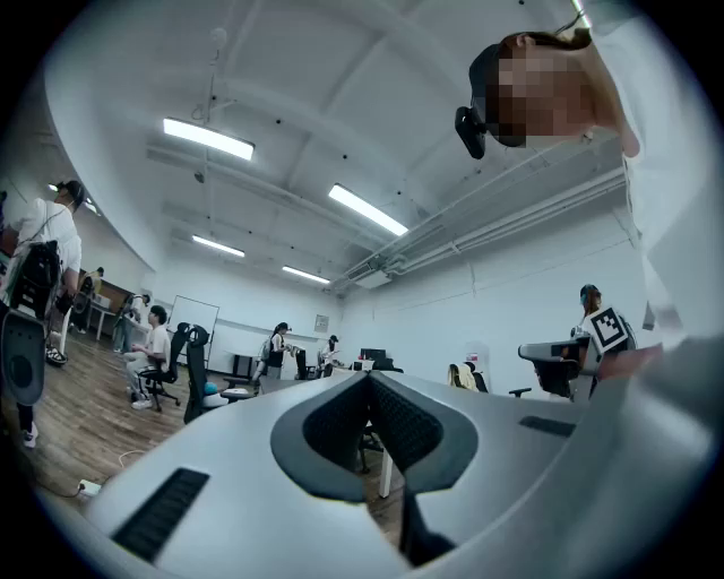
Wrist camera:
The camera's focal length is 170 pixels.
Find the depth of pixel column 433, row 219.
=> 311.1 cm
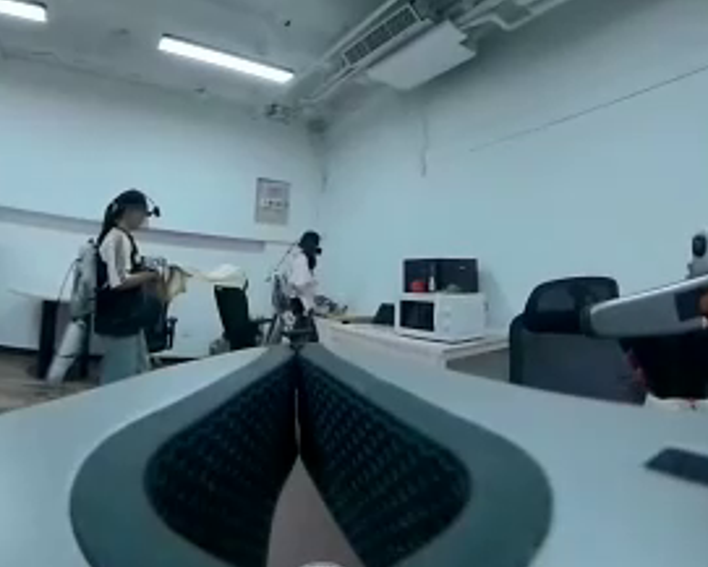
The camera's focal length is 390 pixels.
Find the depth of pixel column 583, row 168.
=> 251.1 cm
